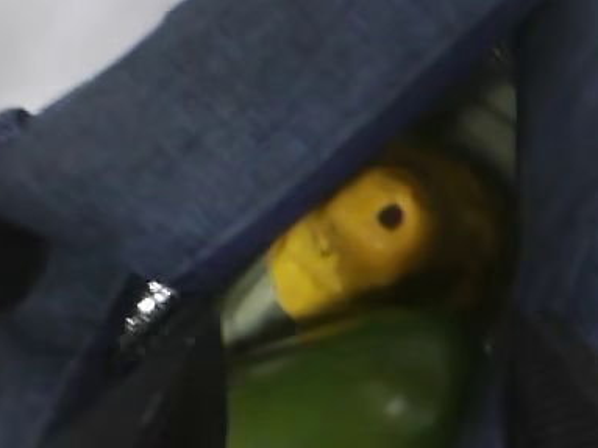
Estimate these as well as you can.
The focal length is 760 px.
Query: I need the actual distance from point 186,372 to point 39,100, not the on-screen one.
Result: Just about 0.308 m.
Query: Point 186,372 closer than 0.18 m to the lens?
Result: Yes
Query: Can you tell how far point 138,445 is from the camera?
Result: About 0.084 m from the camera.
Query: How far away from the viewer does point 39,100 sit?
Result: 0.378 m from the camera.
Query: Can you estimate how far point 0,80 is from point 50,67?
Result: Roughly 0.026 m in a straight line.
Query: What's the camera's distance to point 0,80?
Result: Roughly 0.385 m.
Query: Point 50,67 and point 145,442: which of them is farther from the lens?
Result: Point 50,67, it's more distant.
